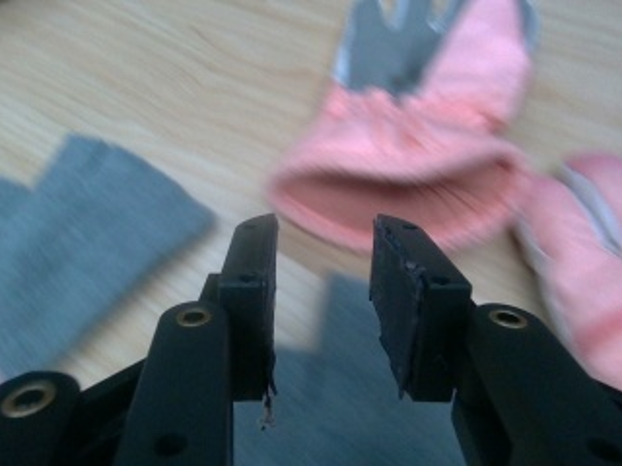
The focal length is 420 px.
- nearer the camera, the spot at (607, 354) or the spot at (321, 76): spot at (607, 354)
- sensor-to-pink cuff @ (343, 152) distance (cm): 16.3
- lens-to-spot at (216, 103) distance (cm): 24.4
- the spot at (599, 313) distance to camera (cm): 15.1
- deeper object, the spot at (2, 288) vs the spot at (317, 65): spot at (317, 65)
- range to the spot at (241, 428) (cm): 14.0
